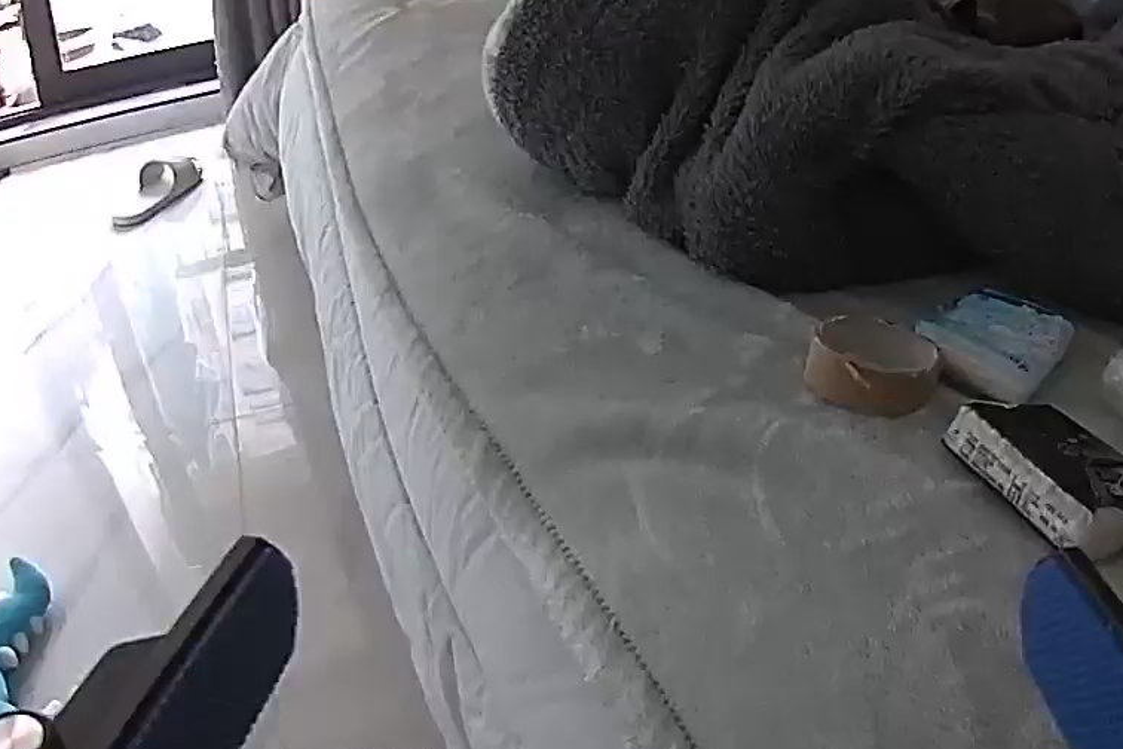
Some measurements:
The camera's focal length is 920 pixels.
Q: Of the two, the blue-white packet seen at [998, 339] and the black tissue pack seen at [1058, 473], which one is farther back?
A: the blue-white packet
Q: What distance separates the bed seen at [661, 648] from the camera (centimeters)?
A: 25.3 cm
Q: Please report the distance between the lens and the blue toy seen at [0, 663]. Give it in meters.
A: 0.654 m
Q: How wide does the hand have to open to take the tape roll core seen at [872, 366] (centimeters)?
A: 5.2 cm
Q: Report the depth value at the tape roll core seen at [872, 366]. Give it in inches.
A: 13.4 in
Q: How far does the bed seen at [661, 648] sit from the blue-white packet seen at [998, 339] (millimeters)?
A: 203 mm
